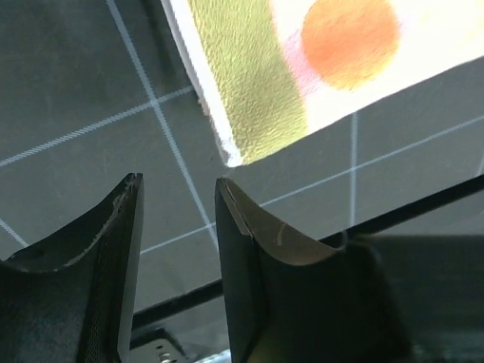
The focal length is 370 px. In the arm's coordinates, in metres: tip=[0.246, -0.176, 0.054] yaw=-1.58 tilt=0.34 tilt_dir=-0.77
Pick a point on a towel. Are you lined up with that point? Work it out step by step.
Towel: at (307, 11)
Where the gripper would land: (157, 118)
Offset right in the image ≈ 0.059 m
Offset up in the image ≈ 0.056 m
Image right, in the arm's axes = (cos(yaw), sin(yaw)) = (cos(-1.58), sin(-1.58)) = (-0.009, -1.000)
Image up, in the arm's axes = (-sin(yaw), cos(yaw)) = (1.000, -0.009)
Move = offset right × image right + offset up × image up = 0.059 × (-0.009, -1.000) + 0.056 × (1.000, -0.009) = (0.055, -0.060) m
Goal = tip + move = (0.246, -0.176) + (0.055, -0.060) = (0.301, -0.236) m
Length of the move = √(0.055² + (-0.060)²) = 0.081 m
Lined up (within 0.02 m)? 0.081 ≥ 0.02, so no
